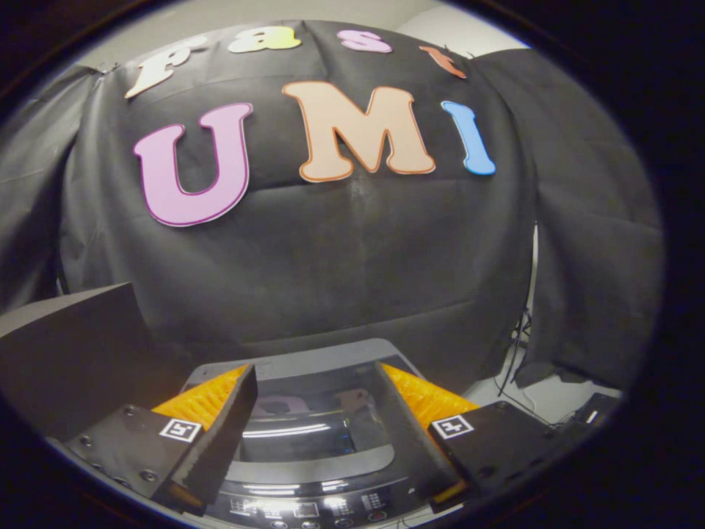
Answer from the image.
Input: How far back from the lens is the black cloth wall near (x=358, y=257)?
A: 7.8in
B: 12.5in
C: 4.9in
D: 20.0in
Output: D
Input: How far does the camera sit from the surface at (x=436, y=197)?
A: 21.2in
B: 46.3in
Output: A
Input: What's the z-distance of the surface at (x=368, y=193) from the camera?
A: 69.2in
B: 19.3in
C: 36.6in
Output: B
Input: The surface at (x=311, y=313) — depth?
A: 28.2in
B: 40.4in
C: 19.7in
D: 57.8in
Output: C
